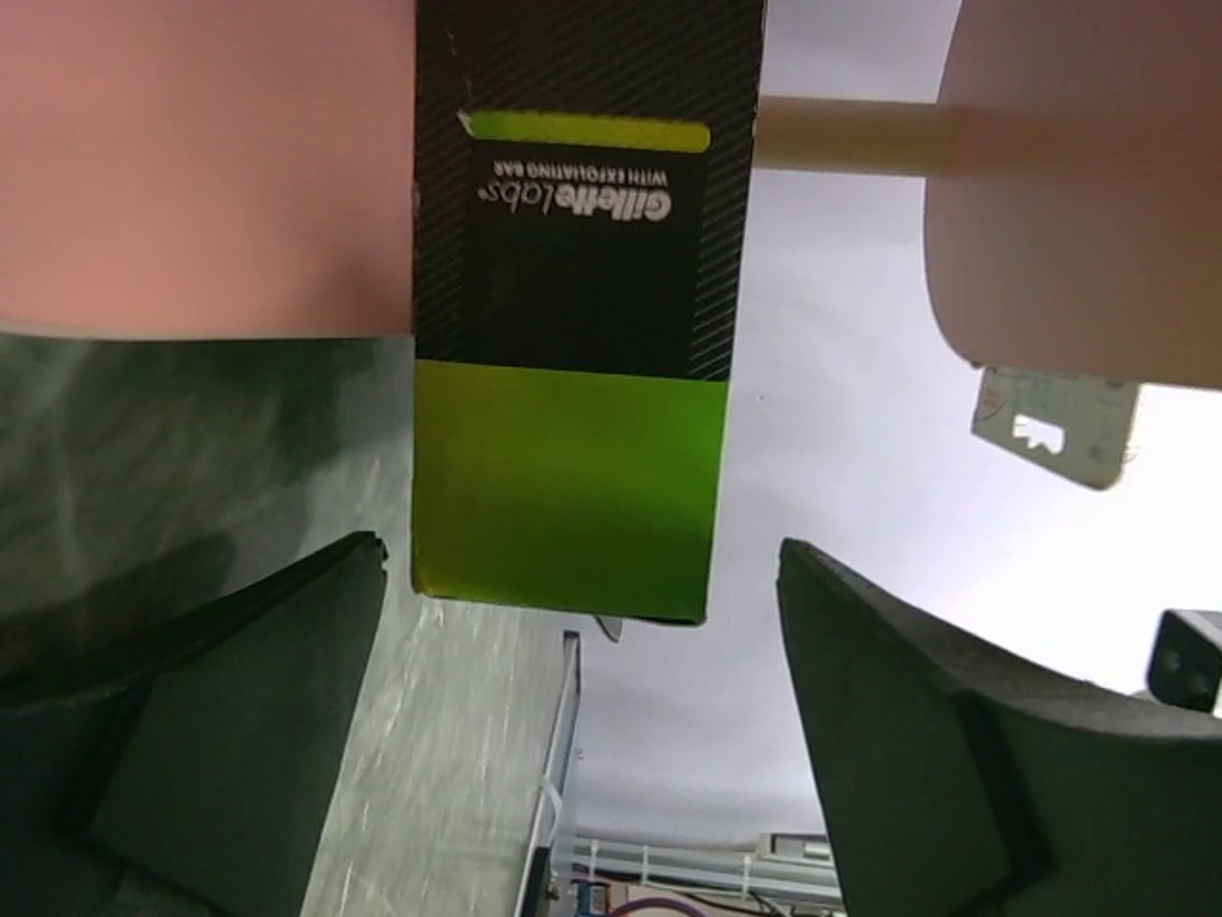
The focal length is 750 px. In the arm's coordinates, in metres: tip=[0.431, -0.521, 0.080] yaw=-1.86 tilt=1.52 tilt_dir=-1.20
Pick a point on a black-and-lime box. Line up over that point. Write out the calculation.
Black-and-lime box: pixel (587, 128)
Going straight down, the gripper lands at: (297, 542)
Gap right in the image ≈ -0.013 m (measured parallel to the ground, though from here the point appears right of the landing spot)
Gap up in the image ≈ 0.076 m
Image right, in the arm's axes = (cos(yaw), sin(yaw)) = (cos(-1.86), sin(-1.86)) = (-0.285, -0.958)
Image up, in the arm's axes = (-sin(yaw), cos(yaw)) = (0.958, -0.285)
Move = gap right * image right + gap up * image up = -0.013 * (-0.285, -0.958) + 0.076 * (0.958, -0.285) = (0.077, -0.009) m
Goal = tip + move = (0.431, -0.521) + (0.077, -0.009) = (0.508, -0.530) m
Distance to move = sqrt(0.077^2 + (-0.009)^2) = 0.078 m
Lined up before the move (within 0.02 m)? 0.078 >= 0.02, so no
